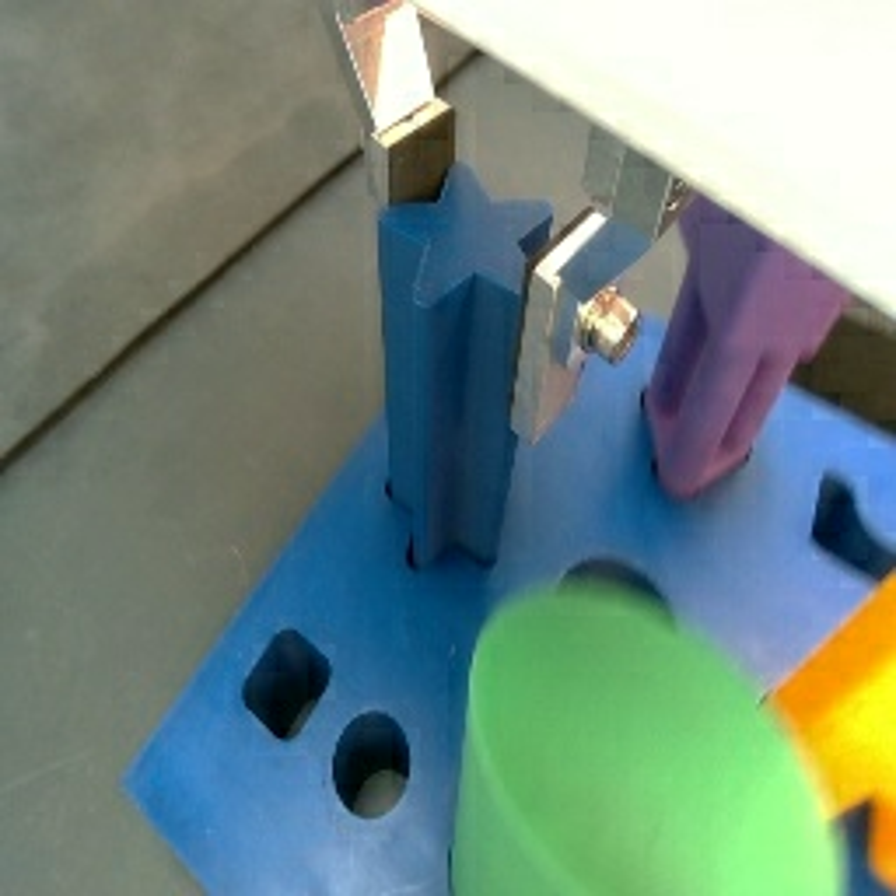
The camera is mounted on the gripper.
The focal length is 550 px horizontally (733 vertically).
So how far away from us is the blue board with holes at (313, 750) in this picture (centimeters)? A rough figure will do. Looks like 16cm.
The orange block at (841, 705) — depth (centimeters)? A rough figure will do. Somewhere near 13cm.
